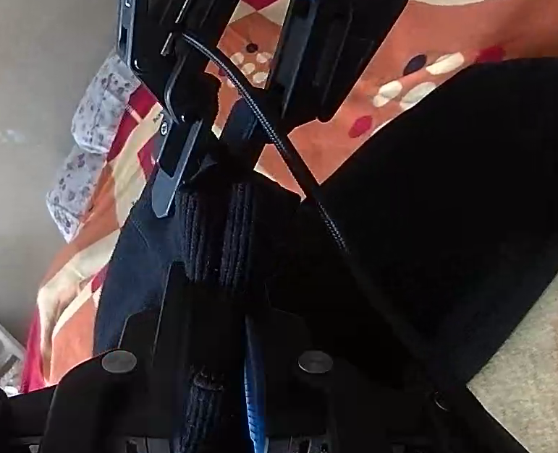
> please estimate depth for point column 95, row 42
Approximately 136.3 cm.
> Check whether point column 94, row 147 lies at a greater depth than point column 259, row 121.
Yep.
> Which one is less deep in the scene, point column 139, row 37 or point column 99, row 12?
Point column 139, row 37.
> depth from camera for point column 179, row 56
Approximately 13.7 cm.
